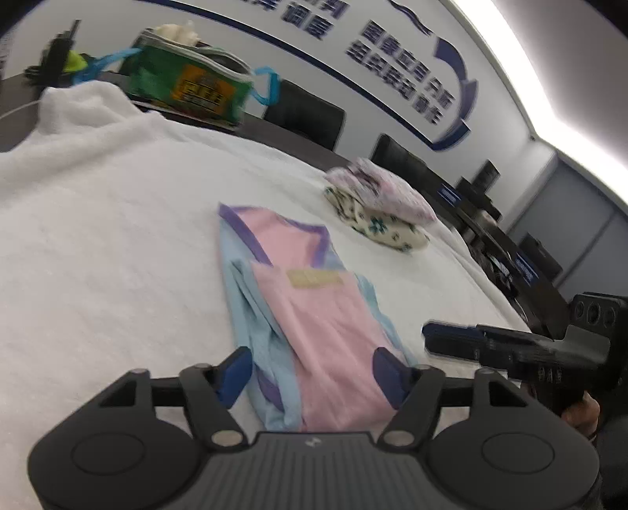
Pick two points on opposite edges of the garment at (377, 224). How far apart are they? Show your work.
Physical span ~ 20.0 cm
Edge pixels: (327, 199), (422, 247)
Span in pixels = sqrt((422 - 327)**2 + (247 - 199)**2) = 106 px
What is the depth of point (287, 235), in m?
0.316
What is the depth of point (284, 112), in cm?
145.5
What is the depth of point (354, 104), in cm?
245.0
